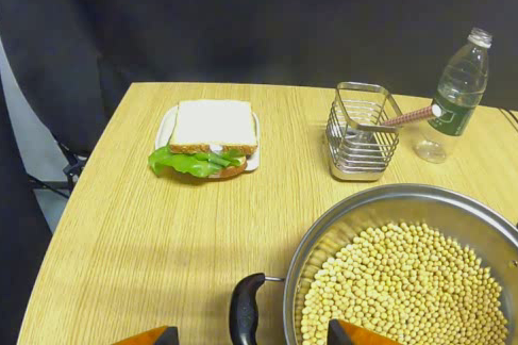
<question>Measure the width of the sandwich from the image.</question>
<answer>0.109 m</answer>
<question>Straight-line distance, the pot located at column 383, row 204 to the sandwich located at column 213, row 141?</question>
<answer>0.212 m</answer>
